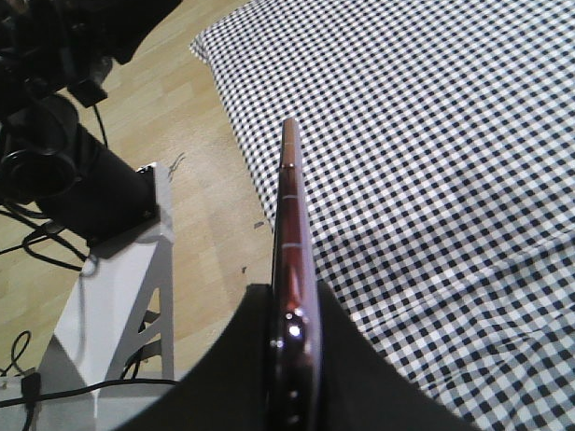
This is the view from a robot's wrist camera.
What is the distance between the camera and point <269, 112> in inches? It's 35.3 inches away.
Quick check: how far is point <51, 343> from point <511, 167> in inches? About 24.3 inches.
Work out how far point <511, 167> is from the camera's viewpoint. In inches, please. 26.1 inches.
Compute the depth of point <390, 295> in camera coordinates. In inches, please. Roughly 24.8 inches.
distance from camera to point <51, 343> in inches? Somewhere near 17.2 inches.
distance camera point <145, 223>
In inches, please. It's roughly 20.7 inches from the lens.
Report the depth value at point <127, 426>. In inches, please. Close to 2.3 inches.
